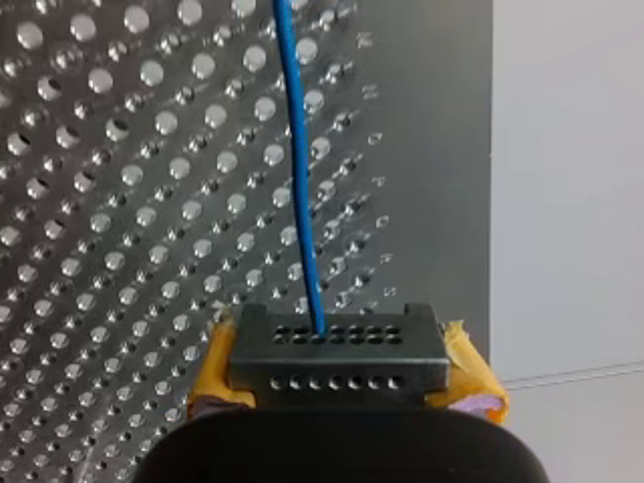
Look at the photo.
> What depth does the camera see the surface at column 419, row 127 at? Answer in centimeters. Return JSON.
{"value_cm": 25}
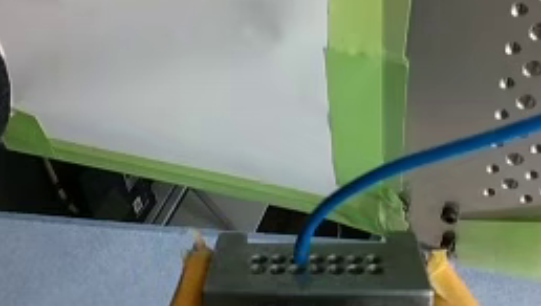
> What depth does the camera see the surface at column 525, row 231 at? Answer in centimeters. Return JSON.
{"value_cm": 36}
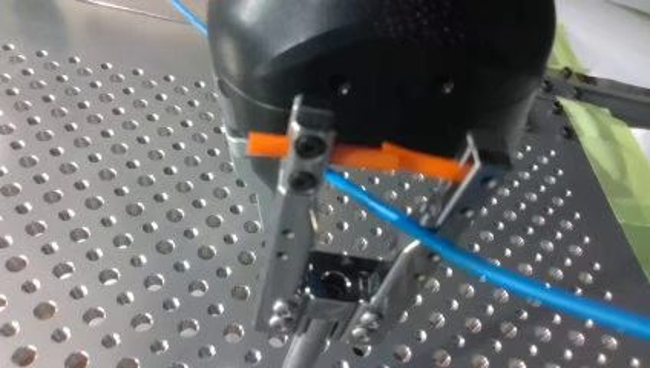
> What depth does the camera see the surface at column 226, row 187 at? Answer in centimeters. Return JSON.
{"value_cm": 26}
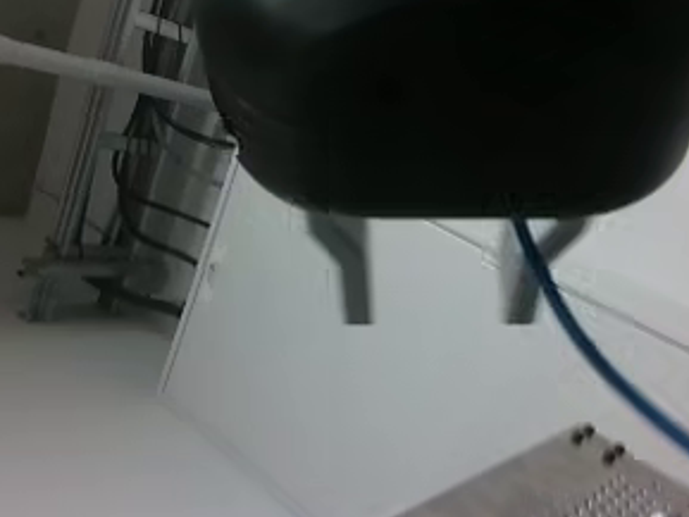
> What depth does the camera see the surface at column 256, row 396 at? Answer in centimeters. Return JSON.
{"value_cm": 153}
